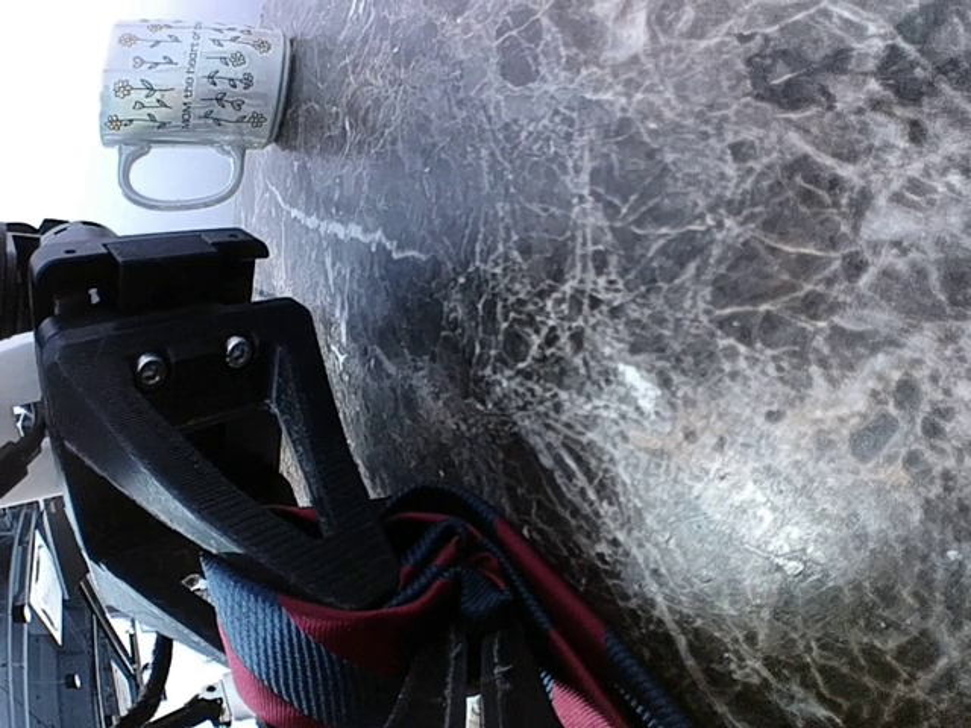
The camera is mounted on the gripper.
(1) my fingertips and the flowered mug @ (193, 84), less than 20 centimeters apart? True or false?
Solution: False.
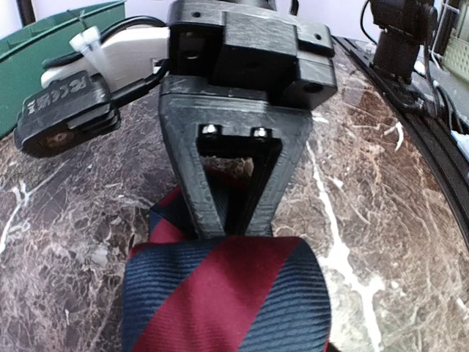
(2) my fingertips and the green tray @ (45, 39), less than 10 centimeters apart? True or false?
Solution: False.
